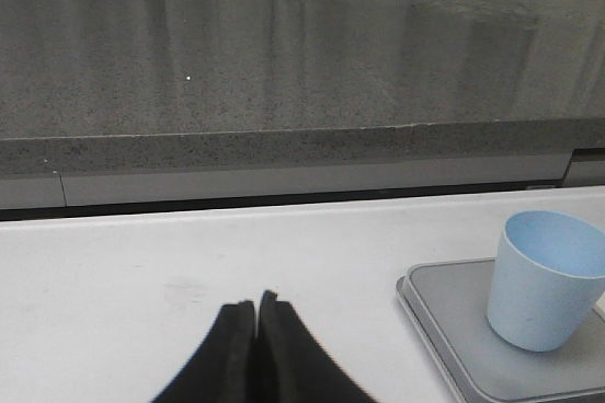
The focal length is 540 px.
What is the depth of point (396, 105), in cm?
61.6
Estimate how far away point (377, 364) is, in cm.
42.9
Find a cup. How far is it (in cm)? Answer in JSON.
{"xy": [547, 284], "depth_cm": 34.5}
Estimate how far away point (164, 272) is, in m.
0.514
